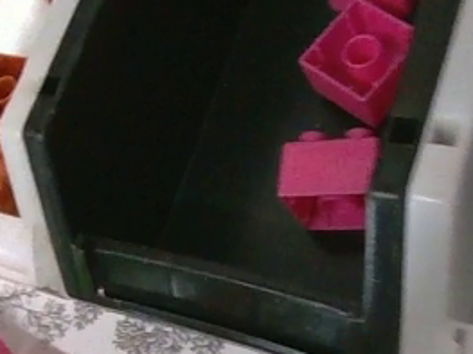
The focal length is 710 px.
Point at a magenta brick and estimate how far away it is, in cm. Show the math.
Location: (355, 63)
Edges: (334, 101), (389, 14)
Apparent span = √((389 - 334)² + (101 - 14)²) = 103 px
Physical span ≈ 3.5 cm
Depth = focal length · physical span / apparent span = 710 · 3.5 / 103 = 24.1 cm
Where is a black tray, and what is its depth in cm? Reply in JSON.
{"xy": [175, 92], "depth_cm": 26.2}
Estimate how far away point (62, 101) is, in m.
0.214
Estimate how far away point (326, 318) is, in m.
0.197
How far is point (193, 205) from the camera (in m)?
0.273
